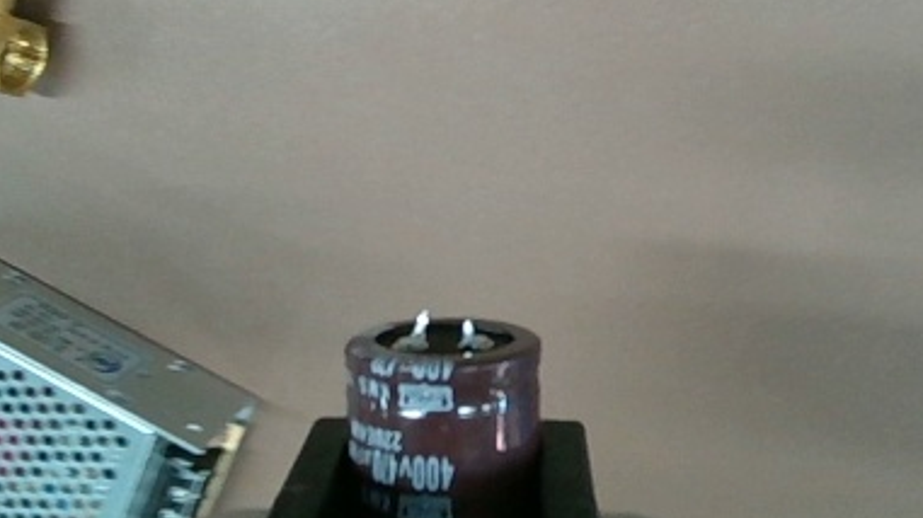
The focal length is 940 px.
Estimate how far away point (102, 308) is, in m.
0.32
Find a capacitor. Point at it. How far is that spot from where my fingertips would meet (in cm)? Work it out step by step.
Where the fingertips would meet: at (445, 505), depth ≈ 16.4 cm
Capacitor: at (444, 492), depth ≈ 13.1 cm
Ahead = object depth - fingertip depth = 13.1 - 16.4 = -3.3 cm
Right of the fingertips ≈ 0.2 cm
Down from the fingertips ≈ -1.5 cm
Distance = √(ahead² + right² + down²) = √((-3.3)² + 0.2² + (-1.5)²) = 3.6 cm
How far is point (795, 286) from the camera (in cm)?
27.5
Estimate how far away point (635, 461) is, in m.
0.29
